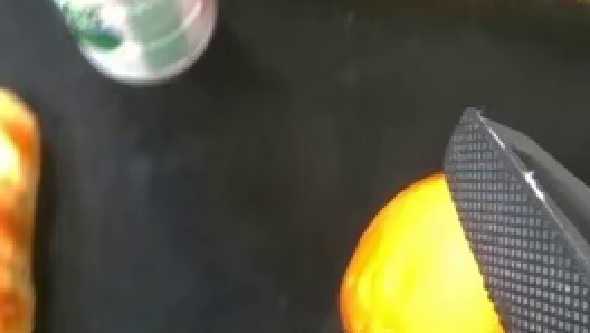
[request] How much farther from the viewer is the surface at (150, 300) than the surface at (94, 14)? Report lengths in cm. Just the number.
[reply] 3.3
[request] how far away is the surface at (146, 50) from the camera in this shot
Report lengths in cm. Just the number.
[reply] 23.7
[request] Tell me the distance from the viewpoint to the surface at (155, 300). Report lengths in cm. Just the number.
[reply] 24.3
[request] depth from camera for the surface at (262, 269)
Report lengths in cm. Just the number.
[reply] 24.6
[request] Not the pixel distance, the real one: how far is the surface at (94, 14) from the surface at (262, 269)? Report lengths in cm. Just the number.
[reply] 10.0
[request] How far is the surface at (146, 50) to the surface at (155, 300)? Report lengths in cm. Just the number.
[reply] 8.5
